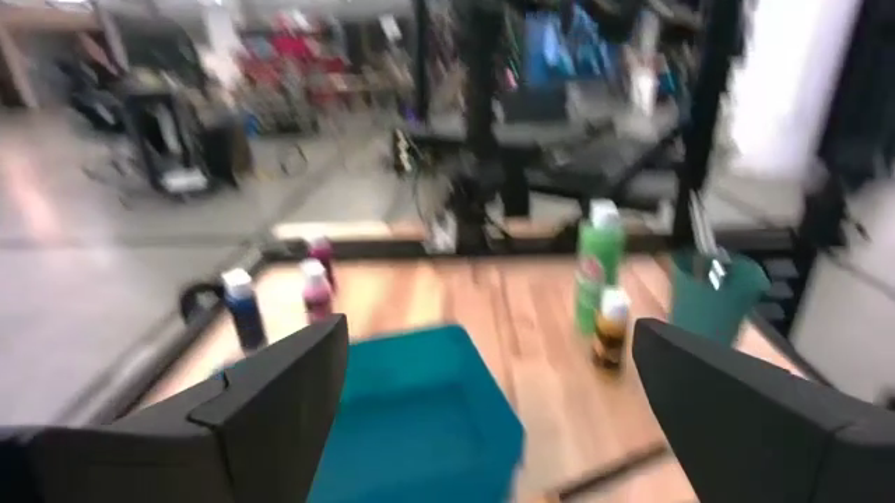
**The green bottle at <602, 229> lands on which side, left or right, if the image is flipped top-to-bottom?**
right

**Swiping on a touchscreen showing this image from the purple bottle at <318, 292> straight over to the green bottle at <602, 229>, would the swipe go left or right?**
right

